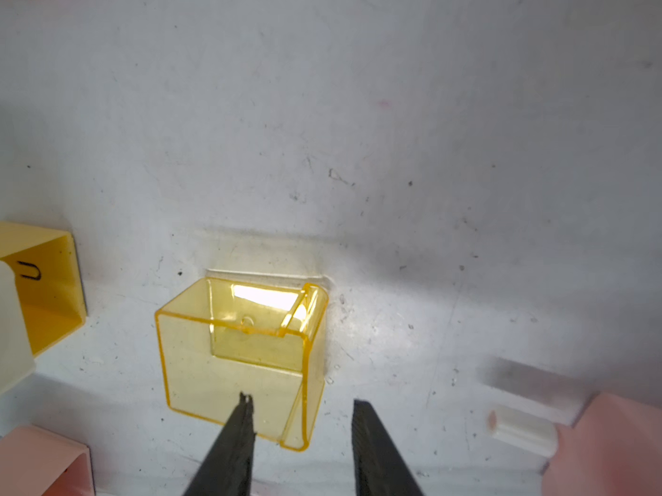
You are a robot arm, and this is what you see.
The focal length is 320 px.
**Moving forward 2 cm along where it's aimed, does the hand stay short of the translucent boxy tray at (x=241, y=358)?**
Yep

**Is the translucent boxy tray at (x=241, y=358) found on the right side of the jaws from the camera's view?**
Nope

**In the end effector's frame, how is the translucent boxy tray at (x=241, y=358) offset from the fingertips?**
3.0 cm left / 2.2 cm down / 4.5 cm forward

